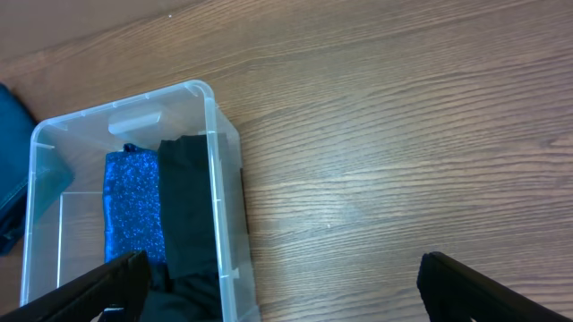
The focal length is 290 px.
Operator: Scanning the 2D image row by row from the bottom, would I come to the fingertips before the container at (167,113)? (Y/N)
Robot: Y
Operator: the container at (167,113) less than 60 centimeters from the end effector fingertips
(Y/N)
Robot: Y
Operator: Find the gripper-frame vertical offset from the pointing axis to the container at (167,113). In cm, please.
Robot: 3.7 down
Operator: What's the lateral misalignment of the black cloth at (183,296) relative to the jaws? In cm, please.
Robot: 13.6 to the left
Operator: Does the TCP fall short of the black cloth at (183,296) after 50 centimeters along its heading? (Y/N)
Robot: N
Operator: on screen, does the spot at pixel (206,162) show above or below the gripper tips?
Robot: above
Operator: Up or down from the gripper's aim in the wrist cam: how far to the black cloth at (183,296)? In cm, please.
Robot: 25.7 down
